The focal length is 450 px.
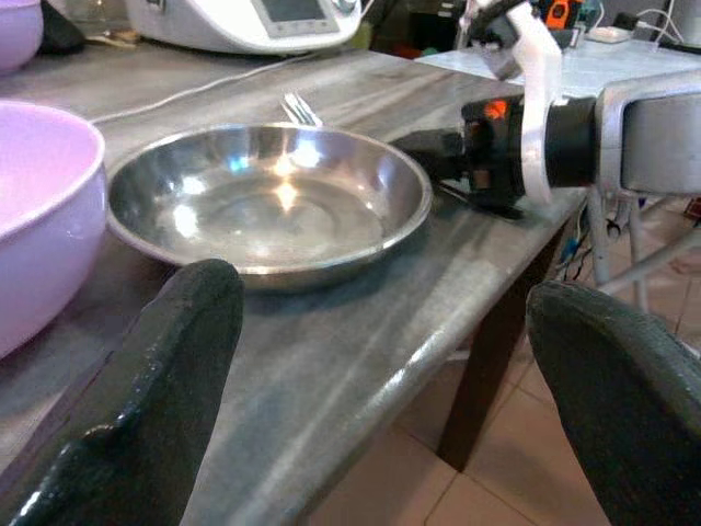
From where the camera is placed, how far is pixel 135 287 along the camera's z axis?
19.2cm

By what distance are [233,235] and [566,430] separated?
19.1cm

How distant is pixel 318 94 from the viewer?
46.1cm

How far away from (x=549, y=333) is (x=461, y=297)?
0.122 metres

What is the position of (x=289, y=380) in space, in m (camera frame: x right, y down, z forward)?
(-0.024, 0.043, 0.163)

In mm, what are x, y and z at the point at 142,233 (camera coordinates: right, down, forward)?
(-96, -13, 202)

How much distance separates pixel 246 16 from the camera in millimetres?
516

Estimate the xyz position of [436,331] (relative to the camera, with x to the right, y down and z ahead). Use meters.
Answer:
(0.035, 0.030, 0.191)

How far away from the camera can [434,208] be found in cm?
27.3

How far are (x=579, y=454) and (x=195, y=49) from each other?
653 mm

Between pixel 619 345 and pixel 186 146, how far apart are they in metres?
0.245

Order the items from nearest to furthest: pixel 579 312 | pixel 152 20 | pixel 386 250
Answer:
pixel 579 312 < pixel 386 250 < pixel 152 20

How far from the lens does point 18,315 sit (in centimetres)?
12.6

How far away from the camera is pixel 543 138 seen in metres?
0.232

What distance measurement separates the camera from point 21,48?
16.98 inches

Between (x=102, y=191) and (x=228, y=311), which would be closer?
(x=228, y=311)

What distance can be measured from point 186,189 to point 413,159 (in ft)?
0.444

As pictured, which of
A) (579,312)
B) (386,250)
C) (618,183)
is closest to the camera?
(579,312)

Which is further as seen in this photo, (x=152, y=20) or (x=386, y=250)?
(x=152, y=20)

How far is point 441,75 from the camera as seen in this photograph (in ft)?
1.885

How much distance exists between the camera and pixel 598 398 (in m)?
0.075

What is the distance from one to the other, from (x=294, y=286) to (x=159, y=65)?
0.463m
